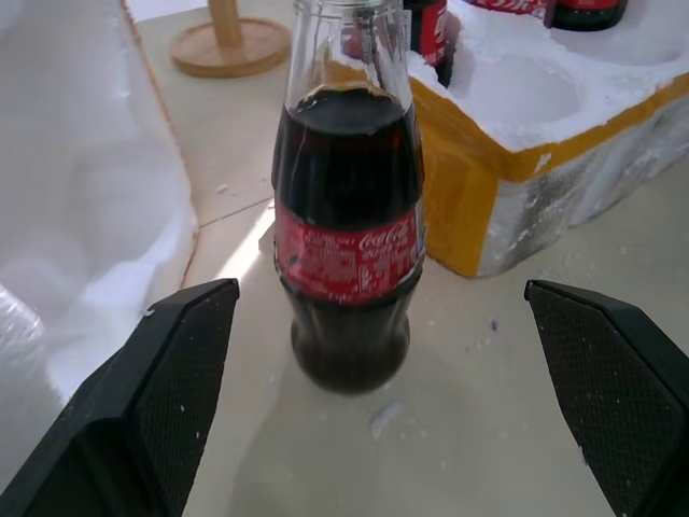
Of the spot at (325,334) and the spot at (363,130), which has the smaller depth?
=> the spot at (363,130)
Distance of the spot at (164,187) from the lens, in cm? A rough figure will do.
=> 24 cm
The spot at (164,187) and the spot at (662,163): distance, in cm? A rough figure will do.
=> 32 cm
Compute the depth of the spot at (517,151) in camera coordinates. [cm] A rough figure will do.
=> 17 cm
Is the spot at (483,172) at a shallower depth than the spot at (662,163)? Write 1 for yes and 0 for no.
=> 1
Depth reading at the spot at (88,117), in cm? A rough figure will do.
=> 18 cm
